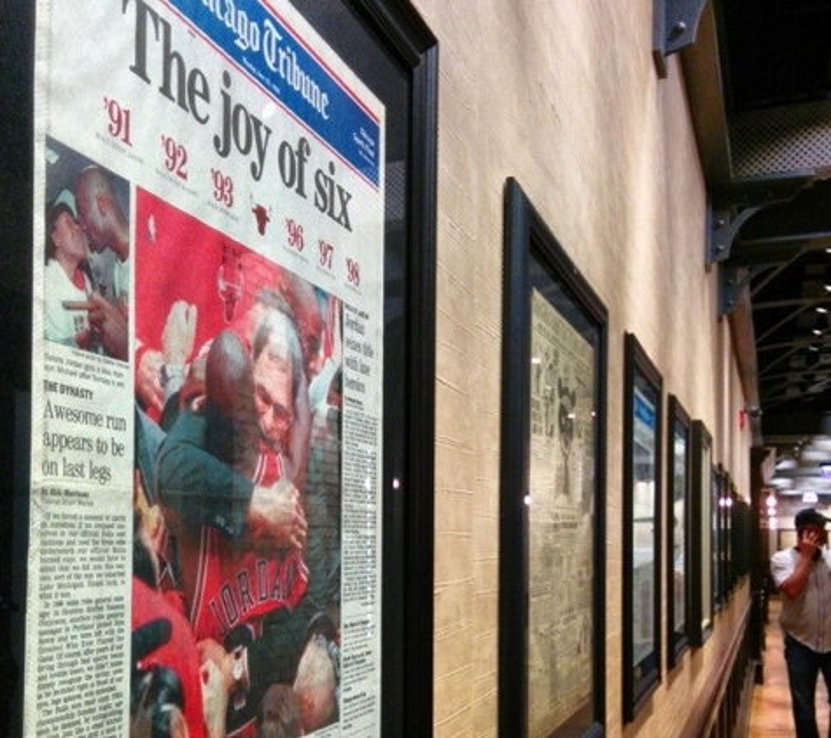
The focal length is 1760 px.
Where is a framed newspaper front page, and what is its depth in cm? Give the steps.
Pixel: (641, 530)
Opposite edges: (630, 719), (637, 341)
Apparent size = sqrt((637 - 630)^2 + (719 - 341)^2) = 378 px
True size: about 78.3 cm
Depth = focal length * true size / apparent size = 1760 * 78.3 / 378 = 364.6 cm
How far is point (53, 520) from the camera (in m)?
1.726
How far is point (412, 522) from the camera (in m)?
2.144
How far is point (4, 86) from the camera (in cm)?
170.8
